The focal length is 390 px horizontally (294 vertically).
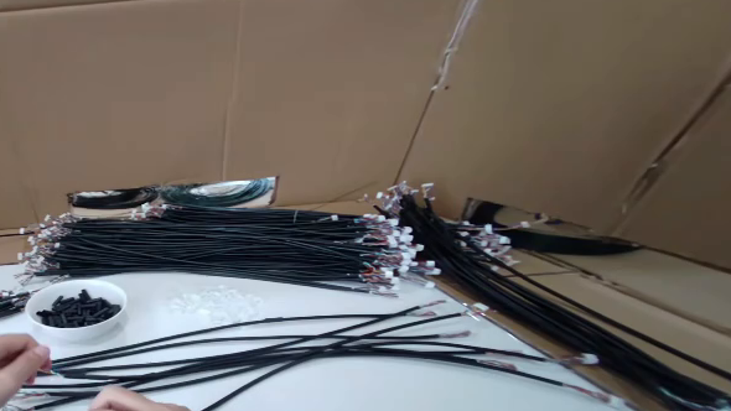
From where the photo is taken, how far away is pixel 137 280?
47.3 cm

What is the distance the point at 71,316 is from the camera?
0.35 meters

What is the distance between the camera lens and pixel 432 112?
2.905 feet

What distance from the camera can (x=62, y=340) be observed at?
0.33 meters

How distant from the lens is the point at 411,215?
2.428 feet

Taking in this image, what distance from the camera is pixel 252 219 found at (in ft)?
2.31

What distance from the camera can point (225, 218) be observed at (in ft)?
2.27

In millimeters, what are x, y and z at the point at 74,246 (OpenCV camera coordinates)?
(-374, 59, 481)

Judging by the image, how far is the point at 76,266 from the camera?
47.2cm

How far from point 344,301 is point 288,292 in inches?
2.51

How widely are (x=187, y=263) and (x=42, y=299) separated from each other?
224mm

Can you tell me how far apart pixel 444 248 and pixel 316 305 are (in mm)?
231

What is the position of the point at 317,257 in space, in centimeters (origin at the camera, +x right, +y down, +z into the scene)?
(-4.7, 8.9, 59.6)

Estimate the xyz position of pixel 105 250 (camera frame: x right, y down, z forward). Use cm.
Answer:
(-33.3, 6.9, 50.4)

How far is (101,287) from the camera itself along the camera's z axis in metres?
0.40
